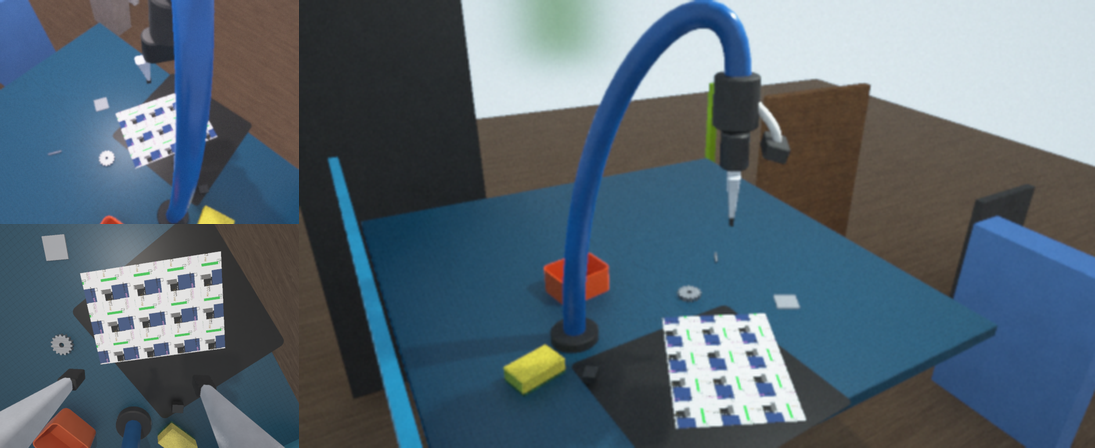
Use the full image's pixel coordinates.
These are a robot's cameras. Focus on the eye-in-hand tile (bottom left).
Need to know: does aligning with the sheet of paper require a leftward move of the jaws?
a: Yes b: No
b
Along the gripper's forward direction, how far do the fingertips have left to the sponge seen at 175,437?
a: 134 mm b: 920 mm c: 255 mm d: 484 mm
c
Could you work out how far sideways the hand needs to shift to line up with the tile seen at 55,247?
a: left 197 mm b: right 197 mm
a
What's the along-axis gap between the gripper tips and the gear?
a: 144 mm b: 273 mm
b
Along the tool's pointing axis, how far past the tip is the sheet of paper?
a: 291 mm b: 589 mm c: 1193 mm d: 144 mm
a
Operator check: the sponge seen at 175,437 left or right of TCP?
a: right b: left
a
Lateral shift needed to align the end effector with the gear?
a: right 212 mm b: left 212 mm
b
